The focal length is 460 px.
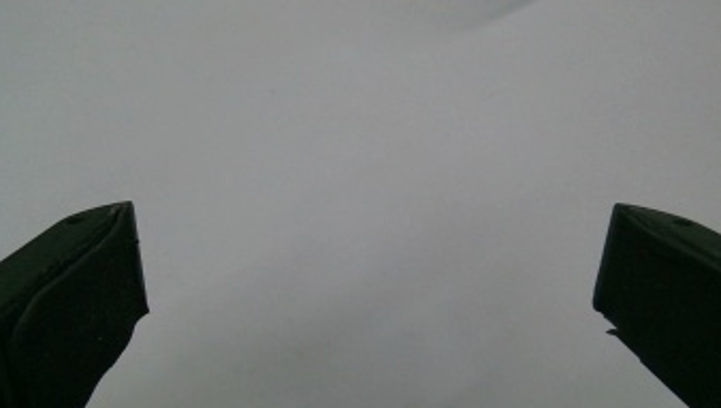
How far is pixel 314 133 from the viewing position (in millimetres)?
224

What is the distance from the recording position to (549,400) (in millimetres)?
148

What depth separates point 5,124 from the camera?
0.23 metres

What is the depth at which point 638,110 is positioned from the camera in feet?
0.74

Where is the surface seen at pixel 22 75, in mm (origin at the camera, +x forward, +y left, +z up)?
(259, 196, 74)

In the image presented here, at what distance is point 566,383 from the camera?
151 mm

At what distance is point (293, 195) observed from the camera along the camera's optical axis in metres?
0.20

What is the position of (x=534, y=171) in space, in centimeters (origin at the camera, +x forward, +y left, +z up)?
(20.5, -7.5, 1.4)

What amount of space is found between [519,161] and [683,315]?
13.9 cm

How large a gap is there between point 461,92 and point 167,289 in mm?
166

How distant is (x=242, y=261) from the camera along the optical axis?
18.1 cm

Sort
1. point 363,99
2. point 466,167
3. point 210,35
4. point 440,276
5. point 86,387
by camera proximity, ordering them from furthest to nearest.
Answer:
1. point 210,35
2. point 363,99
3. point 466,167
4. point 440,276
5. point 86,387

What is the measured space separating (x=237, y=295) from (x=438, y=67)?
0.16 m

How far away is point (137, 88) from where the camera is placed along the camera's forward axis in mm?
249

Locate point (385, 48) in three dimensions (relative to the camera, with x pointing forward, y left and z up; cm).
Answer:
(26.3, -1.3, 8.7)

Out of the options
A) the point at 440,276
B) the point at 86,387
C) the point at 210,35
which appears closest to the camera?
the point at 86,387

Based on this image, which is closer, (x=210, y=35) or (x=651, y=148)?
(x=651, y=148)

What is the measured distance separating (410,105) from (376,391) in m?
0.14

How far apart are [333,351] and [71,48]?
0.25m

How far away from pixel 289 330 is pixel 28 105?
200 millimetres

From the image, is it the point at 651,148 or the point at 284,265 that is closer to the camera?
the point at 284,265

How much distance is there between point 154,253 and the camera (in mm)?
185

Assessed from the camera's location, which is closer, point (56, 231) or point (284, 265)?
point (56, 231)
